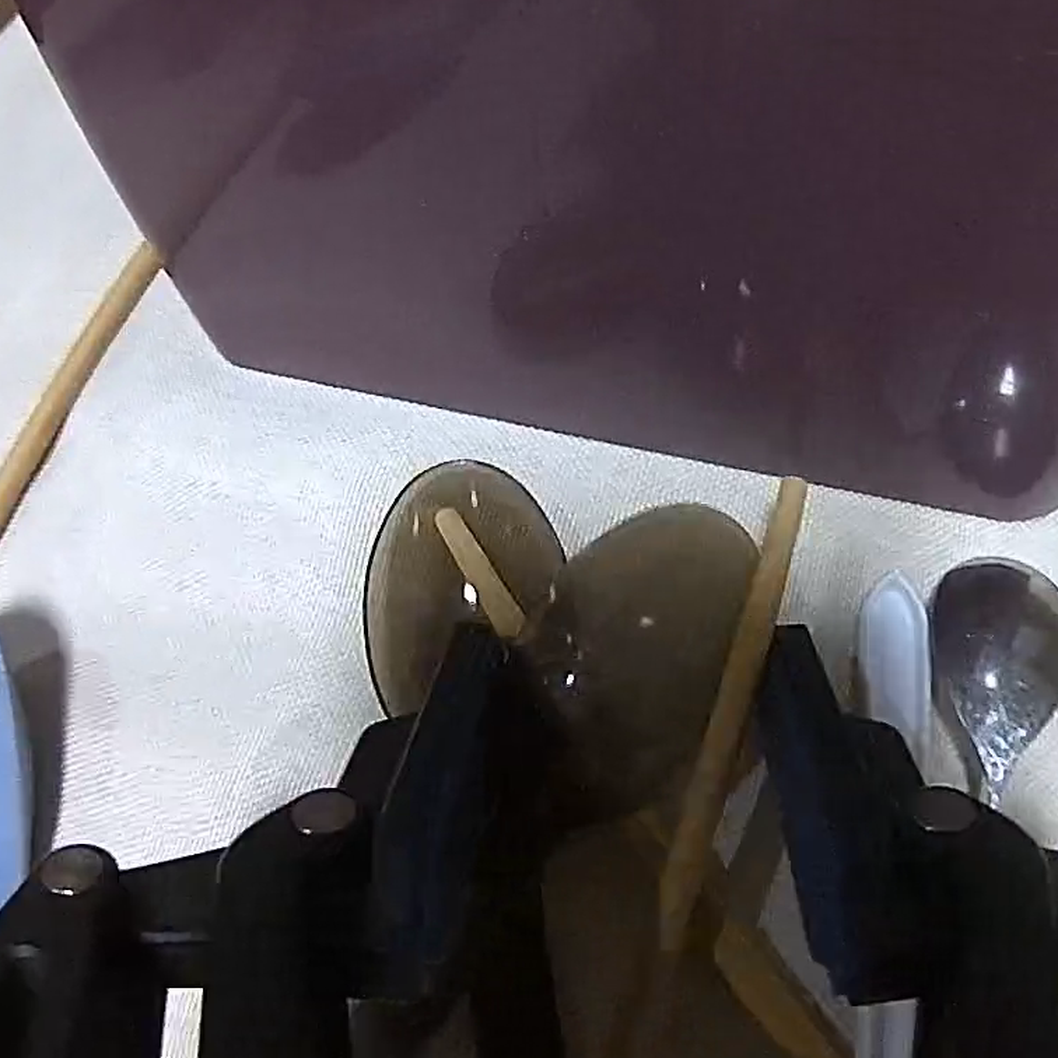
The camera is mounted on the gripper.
After a vertical flip (top swapped with bottom), which half of the image would the purple caddy be in, left or right?
[A] right
[B] left
[A]

If you stood in front of the camera facing into its lens, which hand would be on the side of the purple caddy: right or left?
[A] left
[B] right
[A]

